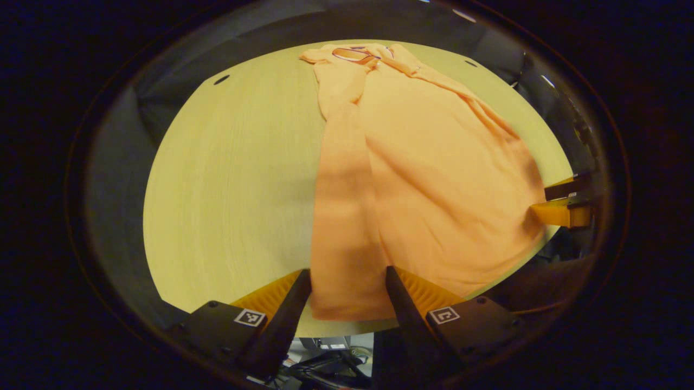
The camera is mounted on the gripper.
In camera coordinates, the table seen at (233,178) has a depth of 18.1 centimetres.
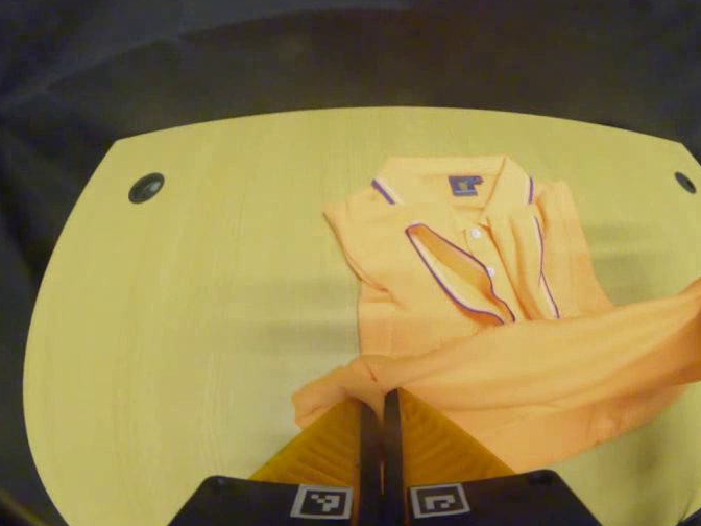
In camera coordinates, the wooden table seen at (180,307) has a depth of 30.8 centimetres.
